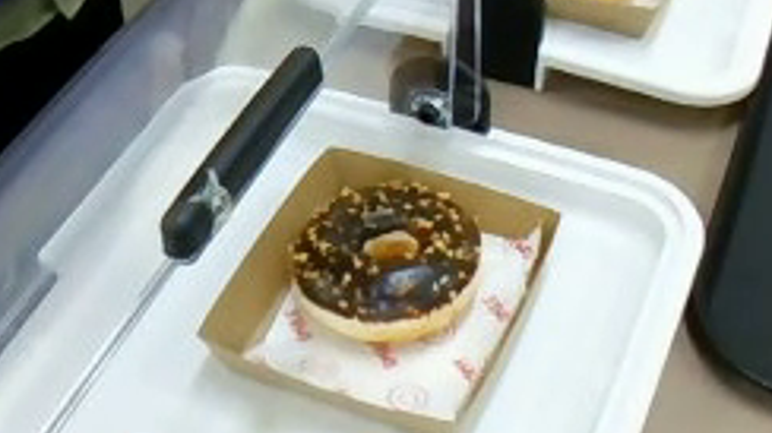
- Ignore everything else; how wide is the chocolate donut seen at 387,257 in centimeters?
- 9.0 cm
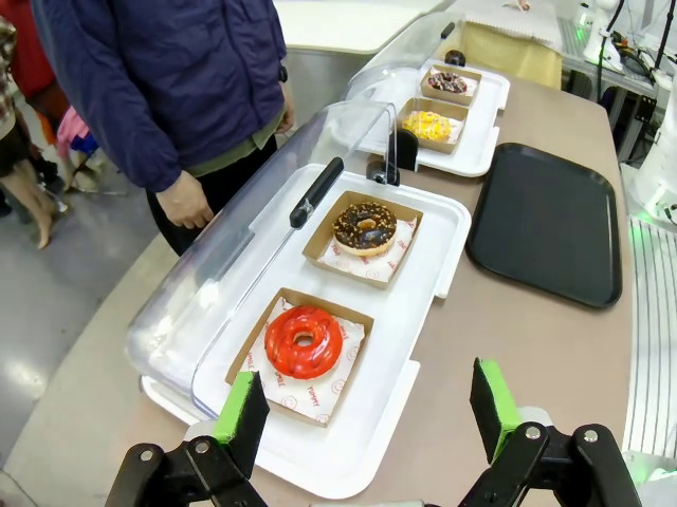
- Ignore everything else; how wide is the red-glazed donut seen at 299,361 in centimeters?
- 8.9 cm
